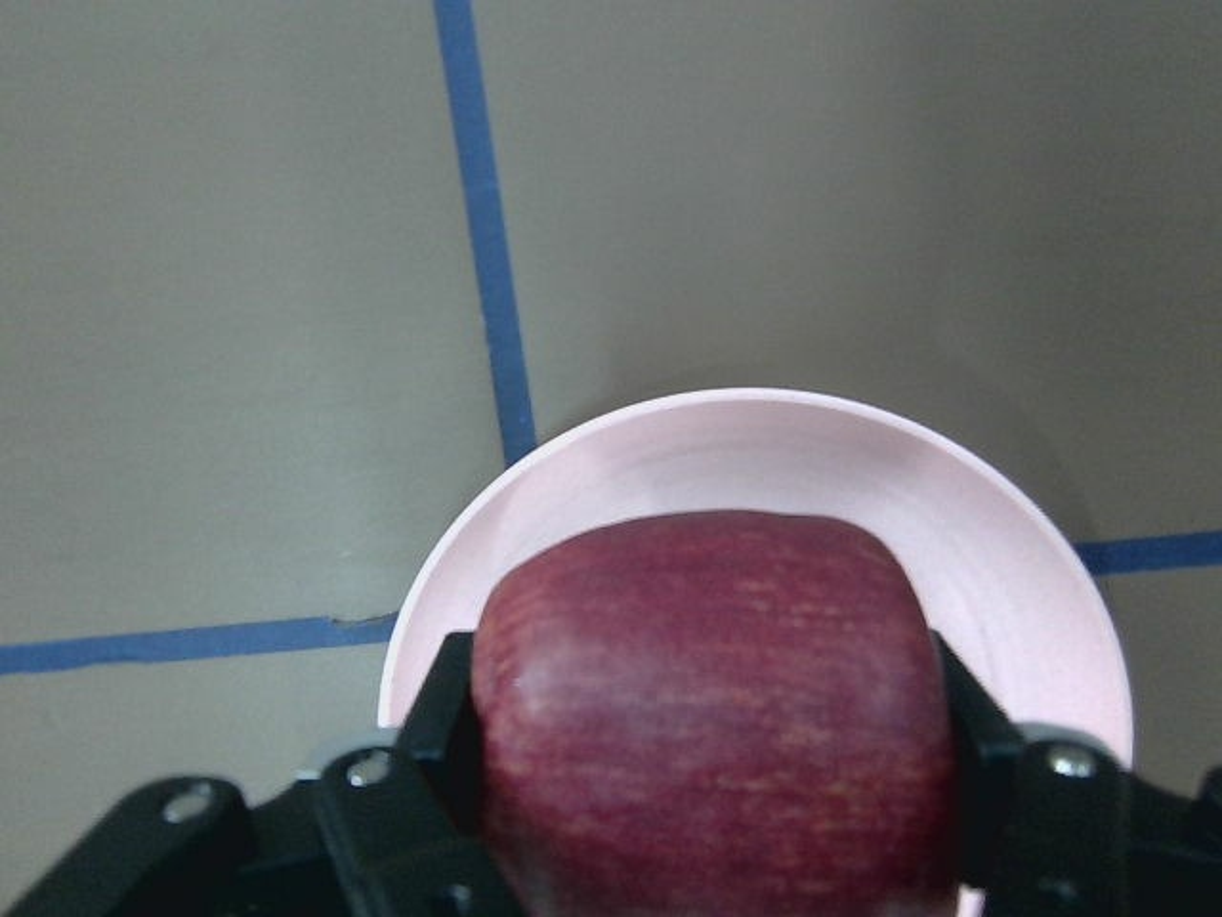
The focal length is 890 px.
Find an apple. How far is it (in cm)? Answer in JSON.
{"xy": [707, 688], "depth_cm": 11.3}
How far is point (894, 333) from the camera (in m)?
0.244
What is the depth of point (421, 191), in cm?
24.4
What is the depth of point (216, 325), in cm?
25.4
